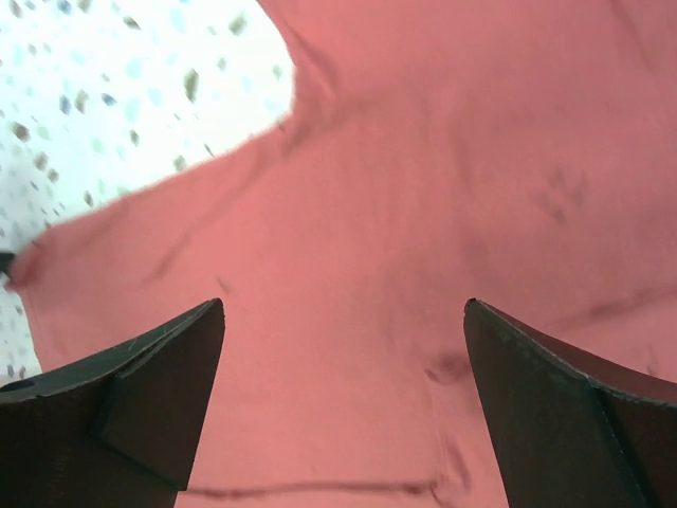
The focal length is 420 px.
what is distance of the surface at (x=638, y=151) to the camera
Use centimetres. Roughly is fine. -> About 21cm
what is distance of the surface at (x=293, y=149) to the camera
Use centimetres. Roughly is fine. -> About 29cm
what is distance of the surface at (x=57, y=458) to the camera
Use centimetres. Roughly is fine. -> About 6cm
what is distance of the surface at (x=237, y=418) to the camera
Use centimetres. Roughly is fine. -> About 35cm
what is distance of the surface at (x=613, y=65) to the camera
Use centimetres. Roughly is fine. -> About 21cm
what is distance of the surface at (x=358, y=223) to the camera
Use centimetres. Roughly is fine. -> About 28cm
